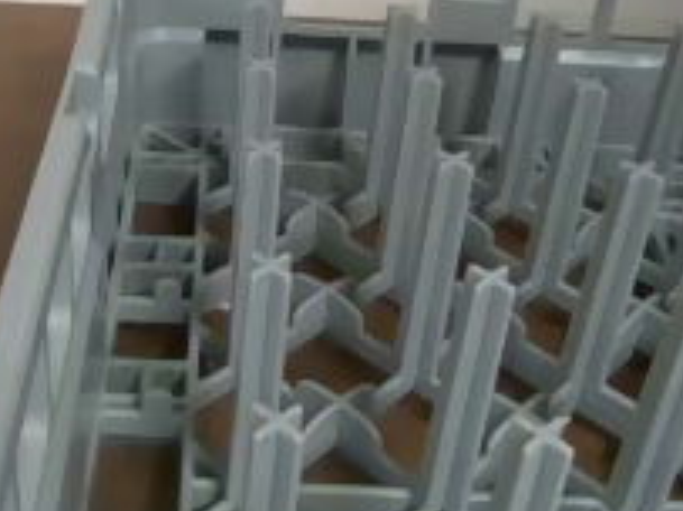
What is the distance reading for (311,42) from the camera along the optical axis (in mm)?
434

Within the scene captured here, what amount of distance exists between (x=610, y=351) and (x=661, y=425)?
0.194ft

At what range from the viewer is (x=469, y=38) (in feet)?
1.460

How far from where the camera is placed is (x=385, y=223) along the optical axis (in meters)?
0.390

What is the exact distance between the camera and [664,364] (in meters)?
0.293

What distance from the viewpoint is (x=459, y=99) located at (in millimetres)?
456

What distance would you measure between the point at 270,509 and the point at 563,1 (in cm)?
30.9

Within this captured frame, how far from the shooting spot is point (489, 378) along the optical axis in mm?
288

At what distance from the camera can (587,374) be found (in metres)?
0.359

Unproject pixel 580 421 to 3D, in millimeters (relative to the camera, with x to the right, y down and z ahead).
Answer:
(73, 51, 359)

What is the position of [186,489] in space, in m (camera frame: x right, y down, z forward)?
(-0.044, 0.064, 0.310)

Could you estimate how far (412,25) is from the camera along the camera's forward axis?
1.380 feet

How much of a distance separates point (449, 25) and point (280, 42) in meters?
0.069

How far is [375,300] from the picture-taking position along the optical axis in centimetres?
38.7

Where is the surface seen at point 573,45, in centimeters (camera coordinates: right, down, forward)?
(9.4, -8.7, 45.4)
